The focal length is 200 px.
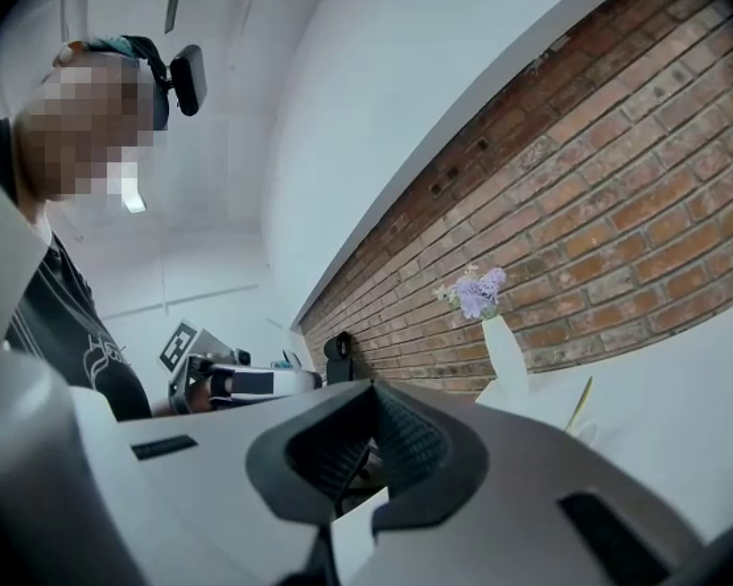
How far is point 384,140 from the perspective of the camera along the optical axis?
1.713 ft

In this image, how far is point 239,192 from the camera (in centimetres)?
209.9

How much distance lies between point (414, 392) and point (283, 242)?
1.91 m

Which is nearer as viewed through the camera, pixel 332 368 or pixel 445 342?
pixel 445 342

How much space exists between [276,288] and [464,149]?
2.50 m

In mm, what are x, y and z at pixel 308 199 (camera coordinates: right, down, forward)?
(-346, -546, 1083)

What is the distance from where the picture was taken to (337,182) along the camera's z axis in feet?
2.59

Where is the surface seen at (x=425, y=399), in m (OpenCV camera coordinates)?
(0.027, 0.050, 0.085)

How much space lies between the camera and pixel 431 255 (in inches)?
26.34

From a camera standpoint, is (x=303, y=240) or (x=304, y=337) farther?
(x=304, y=337)

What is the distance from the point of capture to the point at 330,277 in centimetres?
124.2

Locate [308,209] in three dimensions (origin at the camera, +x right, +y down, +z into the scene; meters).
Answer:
(-0.348, -0.497, 1.106)

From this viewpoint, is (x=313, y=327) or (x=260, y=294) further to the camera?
(x=260, y=294)

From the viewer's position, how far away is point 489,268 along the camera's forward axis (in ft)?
1.67

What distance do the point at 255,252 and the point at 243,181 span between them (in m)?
1.04

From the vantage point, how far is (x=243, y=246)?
2655 millimetres

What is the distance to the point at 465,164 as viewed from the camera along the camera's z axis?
1.574 feet

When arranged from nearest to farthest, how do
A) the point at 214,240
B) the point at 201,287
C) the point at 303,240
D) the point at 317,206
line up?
1. the point at 317,206
2. the point at 303,240
3. the point at 201,287
4. the point at 214,240

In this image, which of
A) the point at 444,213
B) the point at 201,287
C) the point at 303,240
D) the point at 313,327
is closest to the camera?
the point at 444,213

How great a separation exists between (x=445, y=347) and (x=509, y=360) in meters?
0.31

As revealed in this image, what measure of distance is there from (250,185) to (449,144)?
2.48 m

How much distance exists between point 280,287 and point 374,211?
1835 mm

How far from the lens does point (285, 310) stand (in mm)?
2219
